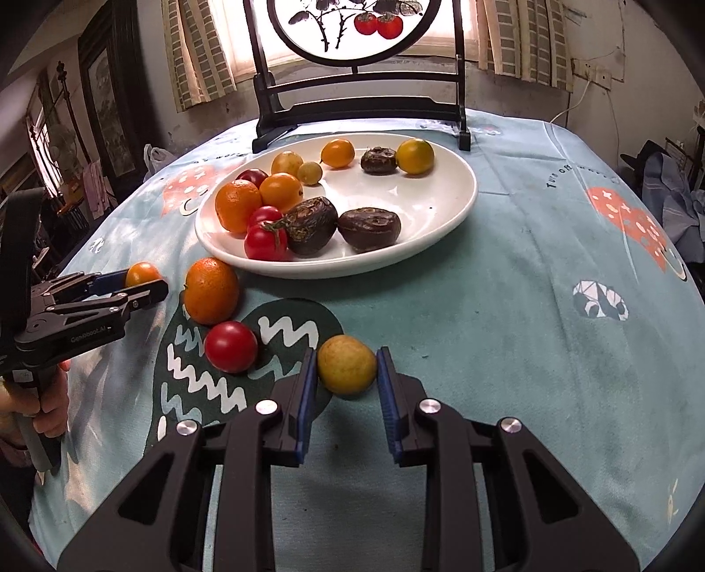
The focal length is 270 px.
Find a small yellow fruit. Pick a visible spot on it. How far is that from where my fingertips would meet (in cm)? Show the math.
Where the fingertips would meet: pixel (351, 361), depth: about 12.9 cm
Small yellow fruit: pixel (346, 364), depth: about 11.1 cm
Forward = object depth - fingertip depth = 11.1 - 12.9 = -1.8 cm
Right of the fingertips: about -0.2 cm
Down from the fingertips: about -0.4 cm
Straight-line distance = sqrt(forward^2 + right^2 + down^2) = sqrt((-1.8)^2 + (-0.2)^2 + (-0.4)^2) = 1.9 cm
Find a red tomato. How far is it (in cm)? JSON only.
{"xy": [231, 346], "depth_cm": 13.4}
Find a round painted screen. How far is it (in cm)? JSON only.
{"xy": [356, 101], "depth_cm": 38.2}
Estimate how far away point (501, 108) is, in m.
0.728
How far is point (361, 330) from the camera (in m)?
0.156
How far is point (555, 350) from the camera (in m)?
0.123
